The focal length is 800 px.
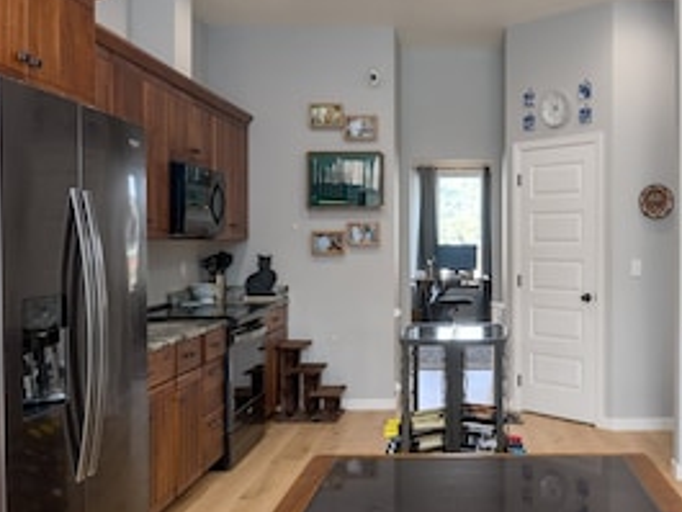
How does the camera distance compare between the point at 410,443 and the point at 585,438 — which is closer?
the point at 410,443

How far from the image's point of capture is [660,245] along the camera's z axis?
5601 mm

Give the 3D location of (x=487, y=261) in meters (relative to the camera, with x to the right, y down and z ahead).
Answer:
(1.89, 0.07, 10.00)

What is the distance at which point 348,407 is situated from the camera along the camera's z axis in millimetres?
6630

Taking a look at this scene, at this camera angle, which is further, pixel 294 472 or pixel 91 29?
pixel 294 472

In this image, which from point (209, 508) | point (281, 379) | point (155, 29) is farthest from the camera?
point (281, 379)

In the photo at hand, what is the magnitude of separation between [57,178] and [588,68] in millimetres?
4457

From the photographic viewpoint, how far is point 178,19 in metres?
5.44

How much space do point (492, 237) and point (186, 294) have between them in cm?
420

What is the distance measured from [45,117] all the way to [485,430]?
1625 mm

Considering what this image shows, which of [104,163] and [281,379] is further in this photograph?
[281,379]

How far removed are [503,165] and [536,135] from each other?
62cm

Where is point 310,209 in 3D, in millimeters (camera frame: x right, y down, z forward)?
(-220, -372, 6693)

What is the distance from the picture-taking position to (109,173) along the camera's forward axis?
9.48 feet

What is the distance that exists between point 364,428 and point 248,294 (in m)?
1.44

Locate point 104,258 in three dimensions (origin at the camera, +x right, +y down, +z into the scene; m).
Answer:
(-0.77, 0.01, 2.80)

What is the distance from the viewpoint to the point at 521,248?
6.39 metres

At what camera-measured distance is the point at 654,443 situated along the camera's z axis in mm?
5222

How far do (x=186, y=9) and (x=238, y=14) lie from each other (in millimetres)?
872

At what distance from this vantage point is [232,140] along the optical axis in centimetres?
626

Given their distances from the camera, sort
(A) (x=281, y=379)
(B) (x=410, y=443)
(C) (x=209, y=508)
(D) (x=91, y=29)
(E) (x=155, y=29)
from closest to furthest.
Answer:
(B) (x=410, y=443), (D) (x=91, y=29), (C) (x=209, y=508), (E) (x=155, y=29), (A) (x=281, y=379)

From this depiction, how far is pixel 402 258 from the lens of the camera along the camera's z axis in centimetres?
703

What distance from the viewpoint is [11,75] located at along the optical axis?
8.74ft
